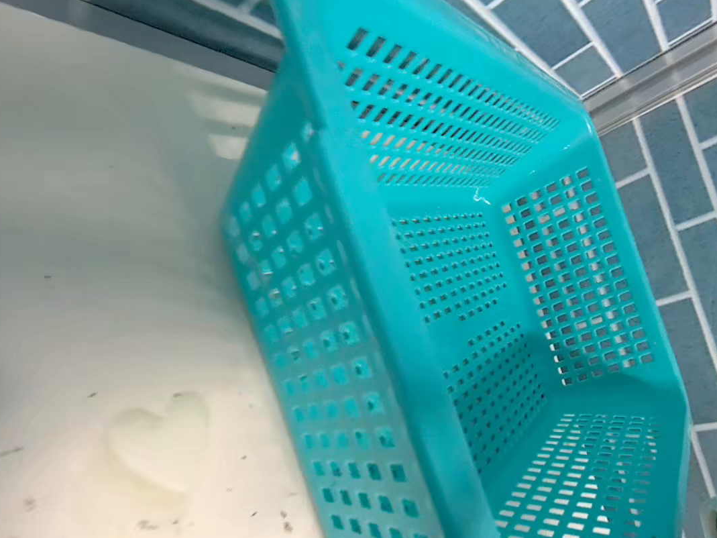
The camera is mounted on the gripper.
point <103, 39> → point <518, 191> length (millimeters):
296
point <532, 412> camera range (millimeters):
343
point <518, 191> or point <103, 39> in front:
point <103, 39>
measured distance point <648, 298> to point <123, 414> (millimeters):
343
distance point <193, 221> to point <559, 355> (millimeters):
316
